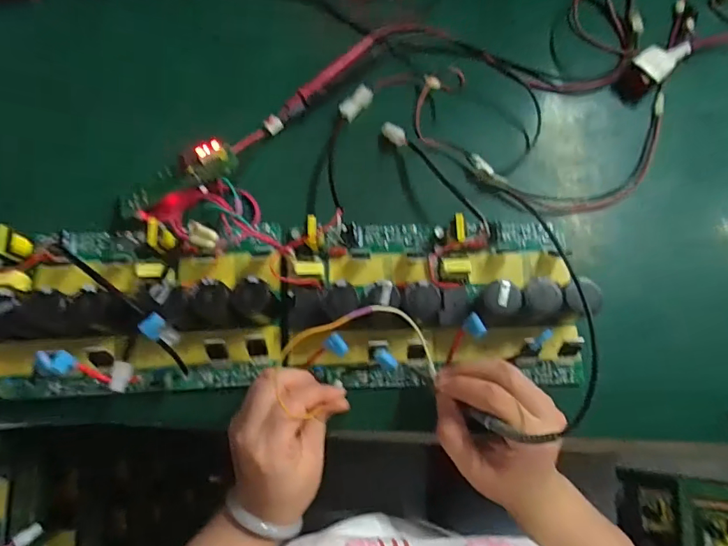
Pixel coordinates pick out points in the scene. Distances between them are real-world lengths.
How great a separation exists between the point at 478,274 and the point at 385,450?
251mm

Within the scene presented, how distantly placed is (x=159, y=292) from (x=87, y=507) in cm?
37.5

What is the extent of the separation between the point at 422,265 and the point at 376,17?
0.850ft

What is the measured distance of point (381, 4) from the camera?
18.53 inches

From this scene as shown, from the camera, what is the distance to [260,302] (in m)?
0.357

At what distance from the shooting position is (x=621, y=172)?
0.432m

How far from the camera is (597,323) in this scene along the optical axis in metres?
0.598

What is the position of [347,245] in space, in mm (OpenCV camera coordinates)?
(-14, -25, 411)

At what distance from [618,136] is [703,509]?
585 millimetres

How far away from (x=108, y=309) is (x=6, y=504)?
0.251 metres

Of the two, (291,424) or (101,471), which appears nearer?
(291,424)

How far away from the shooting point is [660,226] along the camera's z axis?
0.526 meters

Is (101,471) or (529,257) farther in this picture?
(101,471)

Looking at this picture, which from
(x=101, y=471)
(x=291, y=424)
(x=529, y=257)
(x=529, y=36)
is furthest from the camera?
(x=101, y=471)

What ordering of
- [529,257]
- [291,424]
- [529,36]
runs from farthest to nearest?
[529,36] > [529,257] > [291,424]

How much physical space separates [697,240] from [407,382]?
0.342 meters

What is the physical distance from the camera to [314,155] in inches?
17.36

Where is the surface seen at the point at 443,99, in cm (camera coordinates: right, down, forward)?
(7.7, -16.9, 45.5)

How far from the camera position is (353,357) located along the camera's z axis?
39.3 cm

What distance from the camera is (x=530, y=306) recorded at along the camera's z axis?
0.353 meters

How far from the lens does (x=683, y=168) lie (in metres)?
0.501

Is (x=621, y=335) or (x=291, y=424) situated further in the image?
(x=621, y=335)

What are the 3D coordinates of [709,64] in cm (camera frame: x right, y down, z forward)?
(35.9, -21.8, 48.6)
